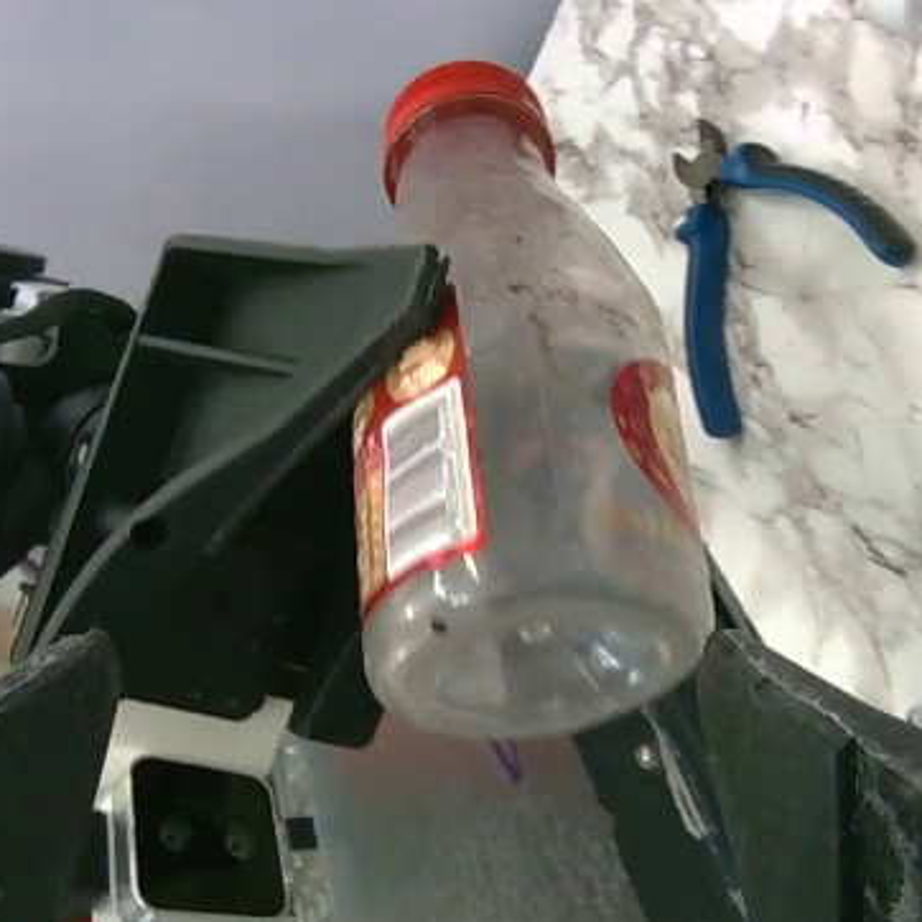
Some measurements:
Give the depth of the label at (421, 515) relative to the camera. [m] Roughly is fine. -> 0.15 meters.
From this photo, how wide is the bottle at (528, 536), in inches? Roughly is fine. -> 2 inches.
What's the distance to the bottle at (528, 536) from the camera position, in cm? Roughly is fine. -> 14 centimeters.
